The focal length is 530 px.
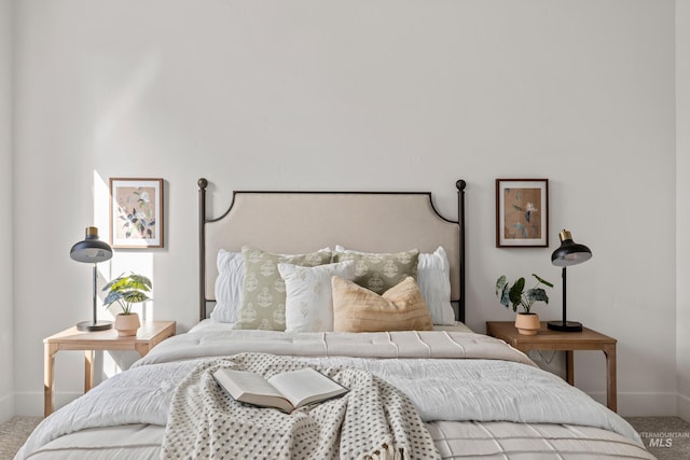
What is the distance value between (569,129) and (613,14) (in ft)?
2.54

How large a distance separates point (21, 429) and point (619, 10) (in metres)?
4.36

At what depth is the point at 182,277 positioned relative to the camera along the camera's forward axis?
3277mm

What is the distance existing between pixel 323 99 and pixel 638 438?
2458 millimetres

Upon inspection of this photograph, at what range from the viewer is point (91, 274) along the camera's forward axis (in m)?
3.28

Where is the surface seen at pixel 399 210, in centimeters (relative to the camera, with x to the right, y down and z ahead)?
(33, -12, 324)

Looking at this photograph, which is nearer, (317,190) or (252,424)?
(252,424)

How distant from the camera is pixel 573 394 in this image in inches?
62.5

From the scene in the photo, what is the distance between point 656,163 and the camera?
131 inches

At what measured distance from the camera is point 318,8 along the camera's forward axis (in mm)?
3287

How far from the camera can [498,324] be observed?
126 inches

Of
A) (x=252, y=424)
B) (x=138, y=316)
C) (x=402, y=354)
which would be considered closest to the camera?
(x=252, y=424)

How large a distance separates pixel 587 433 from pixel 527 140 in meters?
2.26

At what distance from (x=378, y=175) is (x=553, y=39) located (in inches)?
54.6

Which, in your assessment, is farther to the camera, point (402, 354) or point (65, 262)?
point (65, 262)

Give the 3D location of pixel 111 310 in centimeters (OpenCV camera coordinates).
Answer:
(-143, 50, 327)

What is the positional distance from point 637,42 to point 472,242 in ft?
5.34

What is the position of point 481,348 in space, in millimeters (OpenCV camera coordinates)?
(546, 475, 2133)

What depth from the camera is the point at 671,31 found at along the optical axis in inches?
131

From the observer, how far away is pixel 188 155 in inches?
129

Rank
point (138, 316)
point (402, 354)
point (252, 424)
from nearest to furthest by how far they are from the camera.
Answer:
point (252, 424) < point (402, 354) < point (138, 316)

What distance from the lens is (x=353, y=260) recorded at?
113 inches
